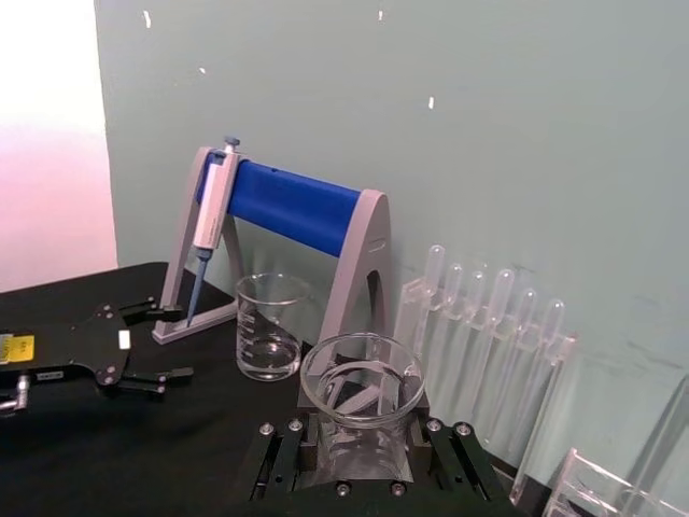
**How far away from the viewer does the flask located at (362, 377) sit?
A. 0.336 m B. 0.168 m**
B. 0.168 m

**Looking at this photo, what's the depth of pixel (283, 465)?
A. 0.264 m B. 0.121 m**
B. 0.121 m

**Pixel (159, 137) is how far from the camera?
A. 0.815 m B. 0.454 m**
A. 0.815 m

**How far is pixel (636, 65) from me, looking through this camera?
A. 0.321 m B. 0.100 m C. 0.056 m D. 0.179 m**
A. 0.321 m

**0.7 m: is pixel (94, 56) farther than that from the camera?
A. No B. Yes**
B. Yes

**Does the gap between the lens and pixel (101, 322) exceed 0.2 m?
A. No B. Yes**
B. Yes

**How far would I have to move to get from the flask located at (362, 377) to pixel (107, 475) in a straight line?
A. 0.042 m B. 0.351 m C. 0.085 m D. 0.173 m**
B. 0.351 m

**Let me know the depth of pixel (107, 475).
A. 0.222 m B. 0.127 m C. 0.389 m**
C. 0.389 m

